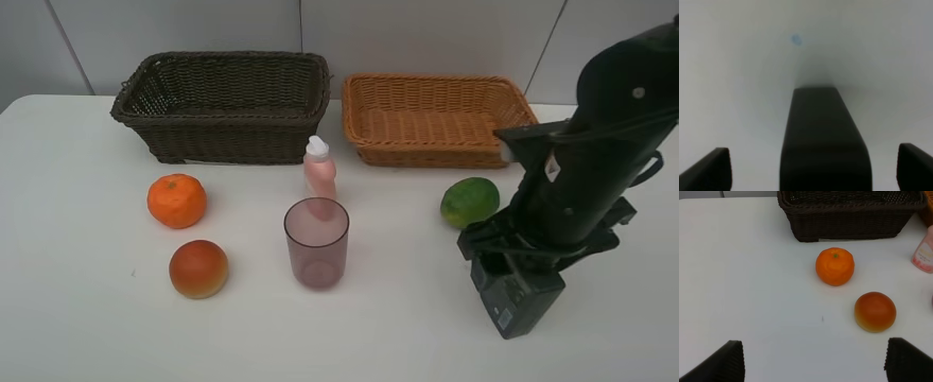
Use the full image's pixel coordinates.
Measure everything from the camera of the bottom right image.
(1) is the tangerine located at <834, 266> over 0.047 m wide
A. Yes
B. No
Solution: A
